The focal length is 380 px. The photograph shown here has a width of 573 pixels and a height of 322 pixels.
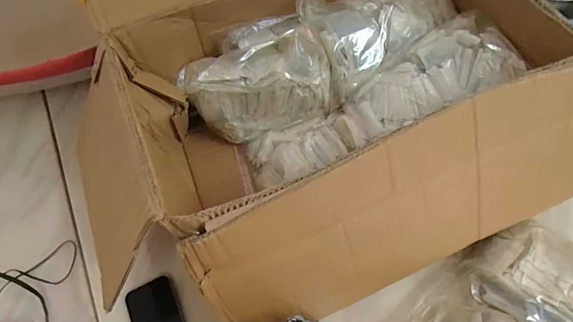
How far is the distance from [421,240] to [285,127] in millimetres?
283

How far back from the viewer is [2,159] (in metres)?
0.699

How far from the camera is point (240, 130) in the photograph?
645 millimetres

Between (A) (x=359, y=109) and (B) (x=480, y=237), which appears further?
(A) (x=359, y=109)

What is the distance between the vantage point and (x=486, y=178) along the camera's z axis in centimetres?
48.1

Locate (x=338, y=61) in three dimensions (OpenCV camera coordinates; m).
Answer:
(0.083, -0.158, 0.598)

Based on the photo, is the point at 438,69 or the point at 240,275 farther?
the point at 438,69

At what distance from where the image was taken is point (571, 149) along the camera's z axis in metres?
0.491

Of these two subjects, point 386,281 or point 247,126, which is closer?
point 386,281

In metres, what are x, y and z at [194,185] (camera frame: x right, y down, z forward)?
(-0.156, 0.043, 0.644)

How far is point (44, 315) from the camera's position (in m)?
0.579

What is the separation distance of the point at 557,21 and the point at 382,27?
234mm

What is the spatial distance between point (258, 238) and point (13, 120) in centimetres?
62.0

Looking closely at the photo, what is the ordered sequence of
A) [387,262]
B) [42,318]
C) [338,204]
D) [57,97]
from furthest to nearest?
[57,97] > [42,318] > [387,262] > [338,204]

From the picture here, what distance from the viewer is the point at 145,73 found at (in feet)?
1.806

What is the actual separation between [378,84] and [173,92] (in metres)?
0.322

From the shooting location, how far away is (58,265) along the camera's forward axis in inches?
23.73

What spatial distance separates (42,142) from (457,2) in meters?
0.788

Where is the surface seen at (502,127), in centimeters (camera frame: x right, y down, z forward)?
(25.7, -4.0, 44.7)

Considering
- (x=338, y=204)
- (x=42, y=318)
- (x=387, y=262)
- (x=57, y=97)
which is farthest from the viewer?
(x=57, y=97)

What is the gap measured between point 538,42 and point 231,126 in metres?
0.469

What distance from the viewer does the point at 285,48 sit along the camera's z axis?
58.5 cm

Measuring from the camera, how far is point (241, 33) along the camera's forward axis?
0.600 metres
